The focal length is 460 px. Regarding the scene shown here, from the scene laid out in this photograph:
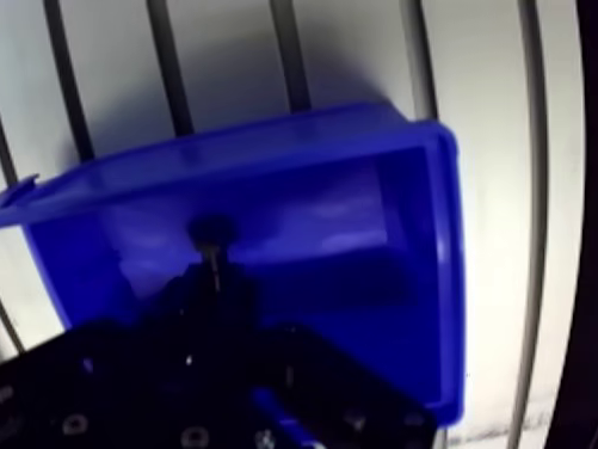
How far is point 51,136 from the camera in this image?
0.189m

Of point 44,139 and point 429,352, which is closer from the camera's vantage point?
point 429,352

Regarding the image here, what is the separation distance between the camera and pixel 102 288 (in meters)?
0.198

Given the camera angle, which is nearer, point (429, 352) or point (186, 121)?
point (429, 352)

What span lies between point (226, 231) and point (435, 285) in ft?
0.307

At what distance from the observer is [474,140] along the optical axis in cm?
17.9

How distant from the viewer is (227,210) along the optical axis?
0.194m

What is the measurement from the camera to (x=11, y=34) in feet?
0.557

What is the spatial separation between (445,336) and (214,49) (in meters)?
0.137

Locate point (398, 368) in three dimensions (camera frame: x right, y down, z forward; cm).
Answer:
(3.7, 5.3, 16.2)

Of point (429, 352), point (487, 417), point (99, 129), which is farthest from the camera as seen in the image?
point (487, 417)

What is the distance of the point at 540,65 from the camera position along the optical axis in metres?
0.166

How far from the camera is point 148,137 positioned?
7.39 inches

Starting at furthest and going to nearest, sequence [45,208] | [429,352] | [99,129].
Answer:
1. [99,129]
2. [429,352]
3. [45,208]

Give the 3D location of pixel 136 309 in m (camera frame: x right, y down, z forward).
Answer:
(-0.079, 0.041, 0.211)

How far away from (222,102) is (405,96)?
74 mm

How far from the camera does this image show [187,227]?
0.196 meters

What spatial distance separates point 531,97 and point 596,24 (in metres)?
1.109

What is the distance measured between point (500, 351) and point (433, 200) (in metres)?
0.144

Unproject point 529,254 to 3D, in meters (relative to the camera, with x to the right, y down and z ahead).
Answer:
(0.114, 0.015, 0.206)

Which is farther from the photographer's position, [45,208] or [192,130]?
[192,130]

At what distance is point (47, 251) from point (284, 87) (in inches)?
4.77

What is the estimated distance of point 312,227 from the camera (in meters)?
0.195
